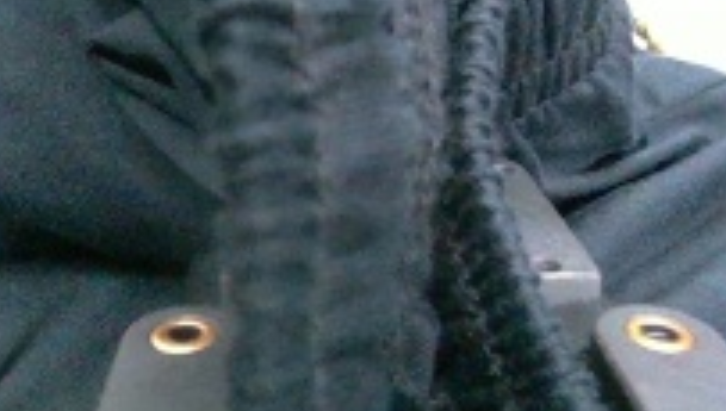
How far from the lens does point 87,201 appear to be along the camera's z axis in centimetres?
10.2

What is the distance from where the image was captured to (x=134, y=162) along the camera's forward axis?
10.2 centimetres

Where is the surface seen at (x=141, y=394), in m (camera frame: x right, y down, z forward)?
(-0.020, 0.017, 0.068)

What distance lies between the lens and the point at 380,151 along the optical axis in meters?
0.064

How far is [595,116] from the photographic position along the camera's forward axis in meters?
0.131

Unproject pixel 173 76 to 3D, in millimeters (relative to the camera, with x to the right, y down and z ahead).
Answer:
(-26, -17, 102)

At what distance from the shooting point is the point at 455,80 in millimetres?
91

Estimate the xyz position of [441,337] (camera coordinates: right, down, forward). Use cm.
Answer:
(0.8, 1.3, 8.0)

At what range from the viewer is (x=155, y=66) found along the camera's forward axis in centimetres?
10.2

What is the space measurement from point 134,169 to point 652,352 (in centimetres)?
6.6

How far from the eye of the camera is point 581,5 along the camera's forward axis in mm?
119

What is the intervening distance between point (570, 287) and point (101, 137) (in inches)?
2.43

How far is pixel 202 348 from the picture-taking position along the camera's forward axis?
7.5 centimetres

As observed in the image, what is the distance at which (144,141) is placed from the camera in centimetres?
10.3
